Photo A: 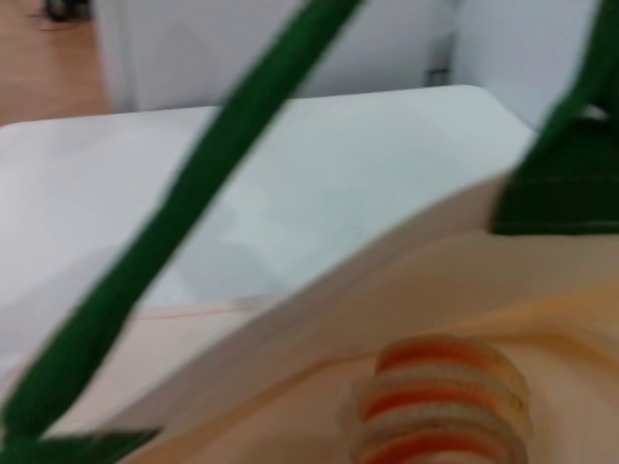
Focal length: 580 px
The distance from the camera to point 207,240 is 42.1 centimetres.
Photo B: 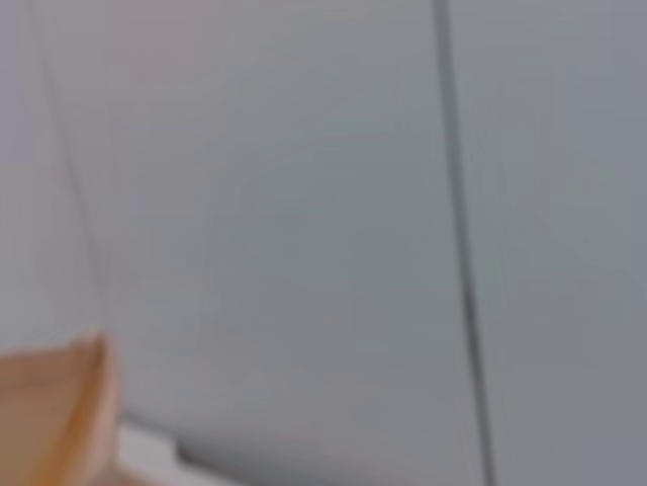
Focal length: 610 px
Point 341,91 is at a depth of 37.3 centimetres.
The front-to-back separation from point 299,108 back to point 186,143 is 6.6 centimetres.
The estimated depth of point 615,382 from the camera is 32.4 centimetres.
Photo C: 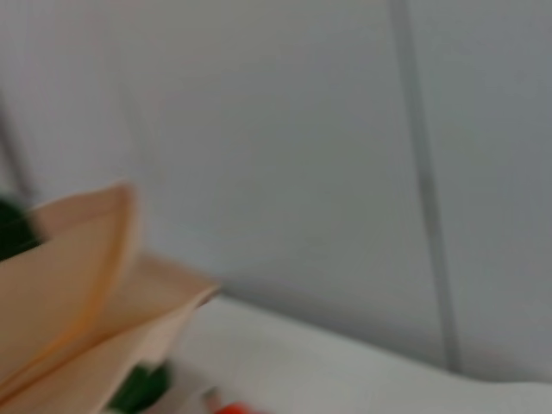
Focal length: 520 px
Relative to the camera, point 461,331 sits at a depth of 39.8 centimetres.
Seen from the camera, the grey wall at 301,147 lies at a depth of 42.2 centimetres.
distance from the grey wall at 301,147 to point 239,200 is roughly 9.9 centimetres
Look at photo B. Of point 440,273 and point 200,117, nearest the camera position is point 440,273.
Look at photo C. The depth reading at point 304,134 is 41.6 centimetres.
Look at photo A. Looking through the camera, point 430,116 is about 58.0 centimetres away.
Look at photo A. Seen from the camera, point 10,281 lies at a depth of 38.5 centimetres.
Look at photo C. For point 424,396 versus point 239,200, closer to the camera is point 424,396.
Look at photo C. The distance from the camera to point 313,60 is 38.4 centimetres.
